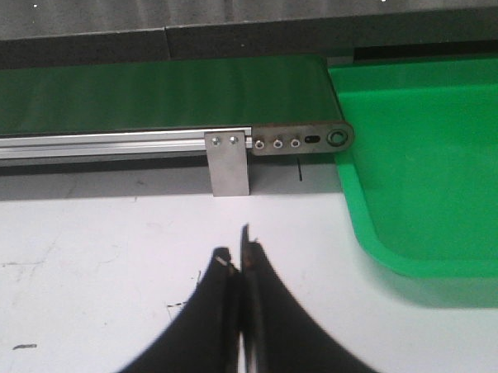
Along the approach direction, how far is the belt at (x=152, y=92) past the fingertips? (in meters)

0.296 m

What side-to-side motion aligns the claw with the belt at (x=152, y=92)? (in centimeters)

8.2 cm to the left

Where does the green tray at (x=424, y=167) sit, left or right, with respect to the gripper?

Right

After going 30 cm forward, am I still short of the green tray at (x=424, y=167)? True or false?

False

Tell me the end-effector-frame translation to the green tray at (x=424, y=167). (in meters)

0.173 m to the right, 0.063 m down, 0.257 m forward

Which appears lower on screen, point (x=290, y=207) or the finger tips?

The finger tips

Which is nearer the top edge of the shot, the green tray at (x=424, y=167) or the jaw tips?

The green tray at (x=424, y=167)

